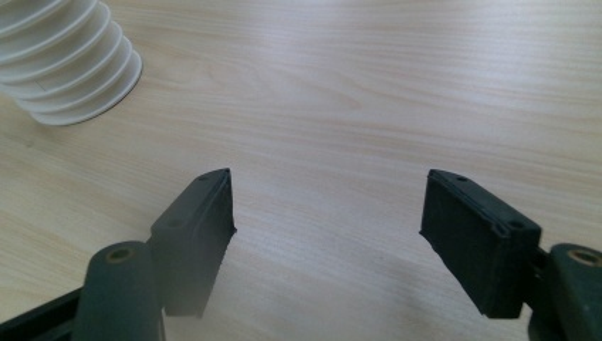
Q: how far away is the spot at (364, 223) from the camera in this shot
(in cm) Roughly is fine.
A: ~14 cm.
Q: How far from the camera would you say the spot at (521, 223) is in cm? Roughly is fine.
A: ~7 cm.
Q: Looking at this photo, what's the depth of the spot at (553, 125) in cm? Roughly is fine.
A: ~16 cm.
Q: which one closer to camera, the spot at (281, 280) or the spot at (482, 104)?
A: The spot at (281, 280).
